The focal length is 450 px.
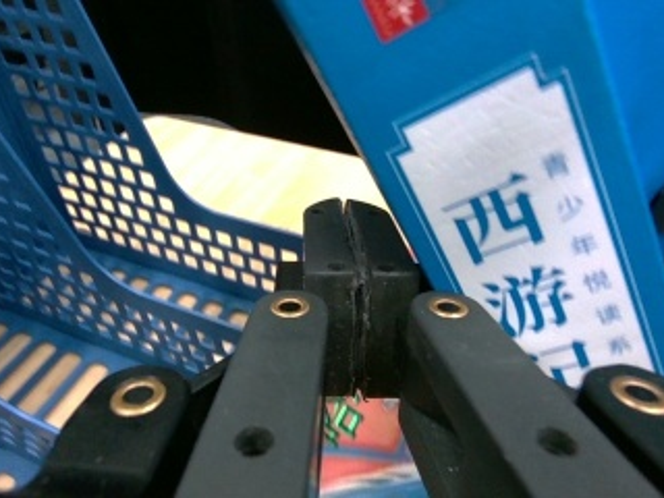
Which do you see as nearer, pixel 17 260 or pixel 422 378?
pixel 422 378

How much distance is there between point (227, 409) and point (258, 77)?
1.342 m

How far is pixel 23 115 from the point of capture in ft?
1.036

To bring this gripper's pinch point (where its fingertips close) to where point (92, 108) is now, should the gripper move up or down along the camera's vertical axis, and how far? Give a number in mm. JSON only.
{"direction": "up", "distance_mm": 100}

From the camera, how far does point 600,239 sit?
10.7cm

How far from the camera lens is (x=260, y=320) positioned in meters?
0.075

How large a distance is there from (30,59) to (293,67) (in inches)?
39.76

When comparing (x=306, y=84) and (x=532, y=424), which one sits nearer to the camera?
(x=532, y=424)

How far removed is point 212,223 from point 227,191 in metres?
0.169

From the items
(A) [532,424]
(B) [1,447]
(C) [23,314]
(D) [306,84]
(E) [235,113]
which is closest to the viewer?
(A) [532,424]

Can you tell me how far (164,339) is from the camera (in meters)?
0.278

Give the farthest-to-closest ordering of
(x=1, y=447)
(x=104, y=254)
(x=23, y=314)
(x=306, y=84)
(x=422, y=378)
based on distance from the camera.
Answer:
1. (x=306, y=84)
2. (x=104, y=254)
3. (x=23, y=314)
4. (x=1, y=447)
5. (x=422, y=378)

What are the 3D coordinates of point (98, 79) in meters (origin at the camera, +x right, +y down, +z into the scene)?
(-0.145, -0.105, 0.272)

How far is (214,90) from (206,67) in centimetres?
6.9

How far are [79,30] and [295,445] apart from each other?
0.286 meters

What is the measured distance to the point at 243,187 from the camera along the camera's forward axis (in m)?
0.485

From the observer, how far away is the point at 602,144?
0.314ft

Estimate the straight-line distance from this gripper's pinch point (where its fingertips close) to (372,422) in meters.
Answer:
0.138

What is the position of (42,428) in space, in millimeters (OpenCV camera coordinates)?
(-134, 83, 202)

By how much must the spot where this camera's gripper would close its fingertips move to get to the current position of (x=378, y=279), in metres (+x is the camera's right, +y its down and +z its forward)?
(0.004, -0.002, -0.023)

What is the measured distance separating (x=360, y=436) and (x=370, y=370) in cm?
14.0

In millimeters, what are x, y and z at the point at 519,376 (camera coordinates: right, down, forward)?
(26, 18, 63)

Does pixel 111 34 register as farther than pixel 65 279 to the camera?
Yes

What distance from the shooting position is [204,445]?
0.051m

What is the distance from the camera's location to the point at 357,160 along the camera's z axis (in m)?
0.534

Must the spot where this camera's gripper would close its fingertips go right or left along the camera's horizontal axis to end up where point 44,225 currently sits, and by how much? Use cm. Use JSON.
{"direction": "left", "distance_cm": 16.9}

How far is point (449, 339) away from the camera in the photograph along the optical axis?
0.237 ft
